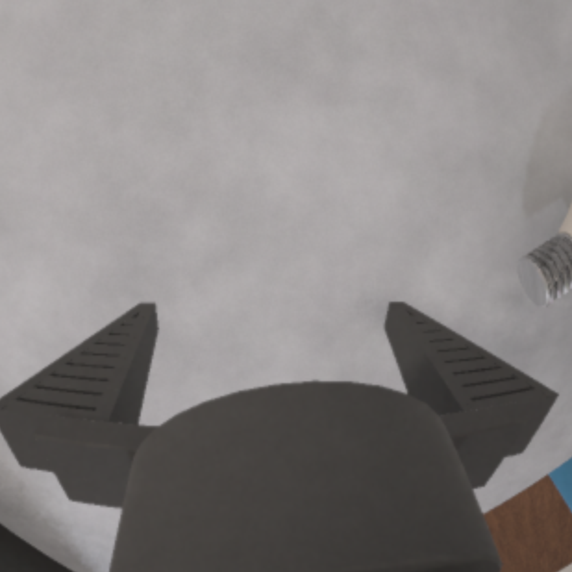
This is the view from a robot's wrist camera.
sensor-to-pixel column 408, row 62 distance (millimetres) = 142
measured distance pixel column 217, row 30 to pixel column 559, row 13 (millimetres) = 162
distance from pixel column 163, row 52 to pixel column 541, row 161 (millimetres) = 176
